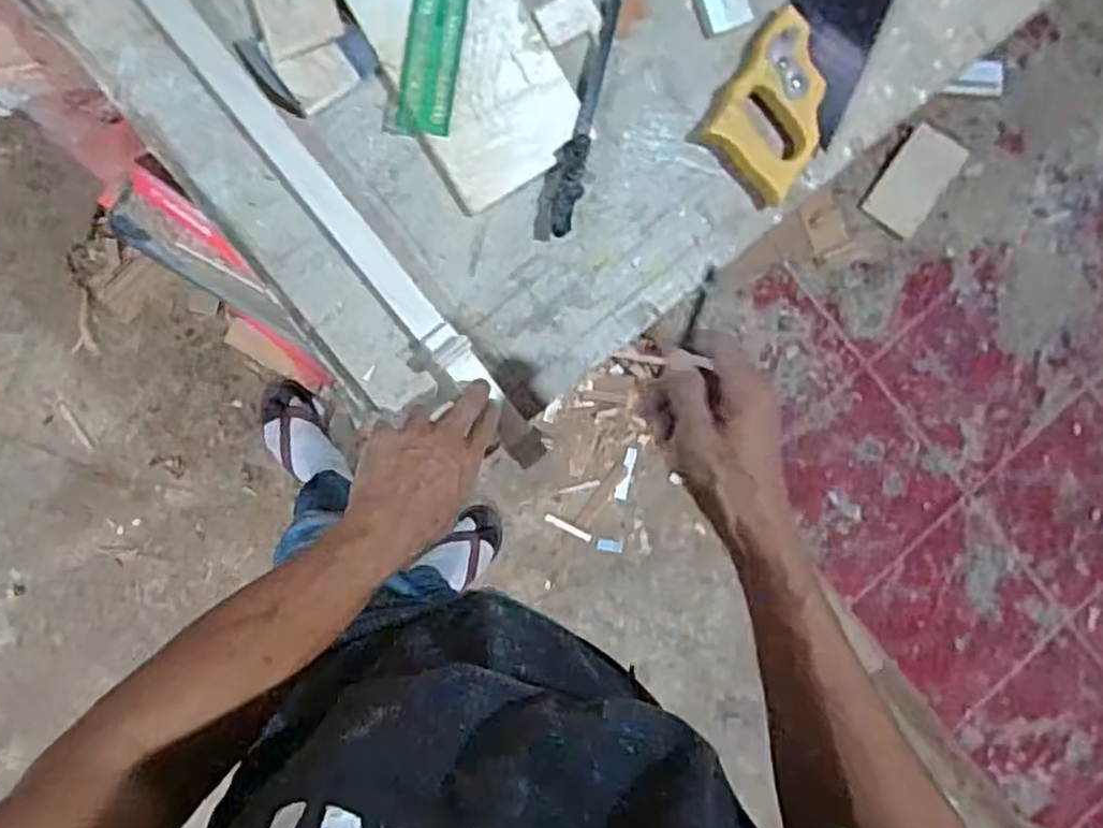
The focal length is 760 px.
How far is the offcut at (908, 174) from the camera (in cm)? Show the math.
Edge pixels: (949, 136), (881, 227)
Physical size ≈ 19.9 cm
Size in pixels = √((949 − 881)² + (227 − 136)²) = 114 px
Depth = focal length × physical size ÷ size in pixels = 760 × 19.9 ÷ 114 = 132.7 cm
